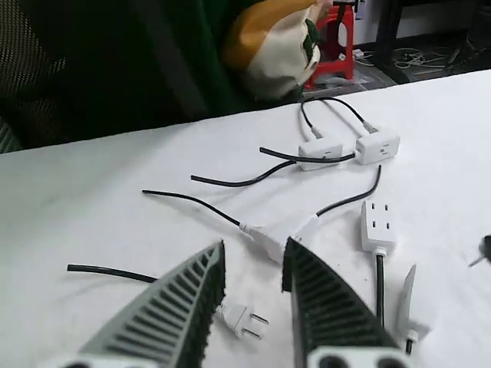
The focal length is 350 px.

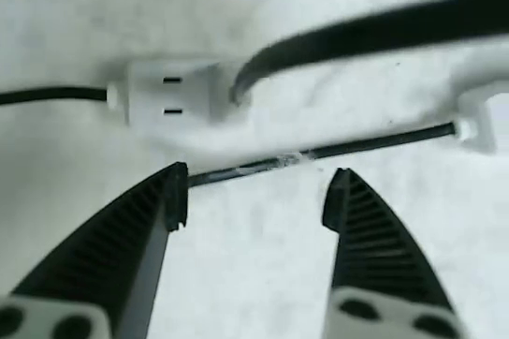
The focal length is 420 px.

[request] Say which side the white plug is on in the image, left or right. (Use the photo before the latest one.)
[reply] right
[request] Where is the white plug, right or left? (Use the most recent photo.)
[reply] right
